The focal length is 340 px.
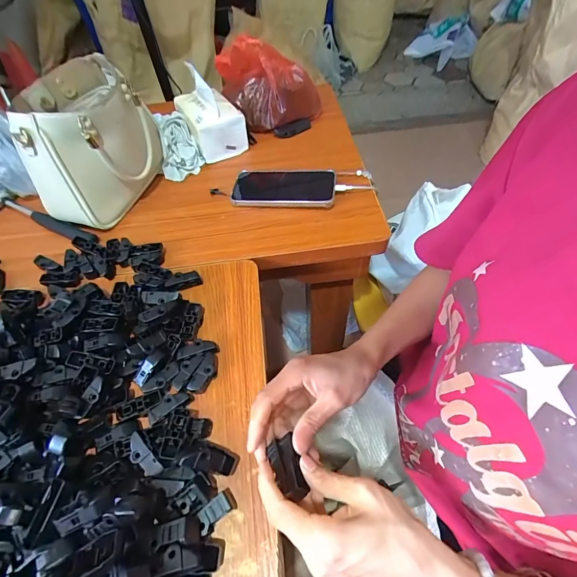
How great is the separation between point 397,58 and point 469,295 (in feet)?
7.273

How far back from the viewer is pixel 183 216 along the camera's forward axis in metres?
0.547

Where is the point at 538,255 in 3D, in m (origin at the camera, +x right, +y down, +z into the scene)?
(0.152, -0.020, 0.207)

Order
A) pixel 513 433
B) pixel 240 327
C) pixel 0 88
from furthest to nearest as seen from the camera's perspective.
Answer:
pixel 0 88 → pixel 240 327 → pixel 513 433

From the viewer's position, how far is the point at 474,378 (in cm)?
23.1

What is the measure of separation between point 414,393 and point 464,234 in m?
0.157

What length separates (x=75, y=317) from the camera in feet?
1.339

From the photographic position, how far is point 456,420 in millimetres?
243

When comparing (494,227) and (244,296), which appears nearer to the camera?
(494,227)

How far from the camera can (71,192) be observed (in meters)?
0.479

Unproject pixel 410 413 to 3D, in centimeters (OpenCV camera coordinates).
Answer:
(11.0, 11.3, 30.7)

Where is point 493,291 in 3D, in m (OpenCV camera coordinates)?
(0.137, 0.002, 0.228)

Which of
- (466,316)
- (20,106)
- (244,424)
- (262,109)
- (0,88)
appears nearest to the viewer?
(466,316)

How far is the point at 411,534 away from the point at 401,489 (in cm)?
25.8

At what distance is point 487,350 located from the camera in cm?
22.0

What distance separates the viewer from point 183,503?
1.004ft

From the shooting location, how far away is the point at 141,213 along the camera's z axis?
556mm

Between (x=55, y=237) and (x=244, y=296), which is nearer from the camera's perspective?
(x=244, y=296)

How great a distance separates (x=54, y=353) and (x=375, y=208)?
46.7 centimetres

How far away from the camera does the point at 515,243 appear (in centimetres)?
23.4

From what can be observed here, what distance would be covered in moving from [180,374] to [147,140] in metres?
0.390

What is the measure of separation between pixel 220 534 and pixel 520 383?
28.2 centimetres

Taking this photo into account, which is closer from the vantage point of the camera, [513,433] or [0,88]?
[513,433]
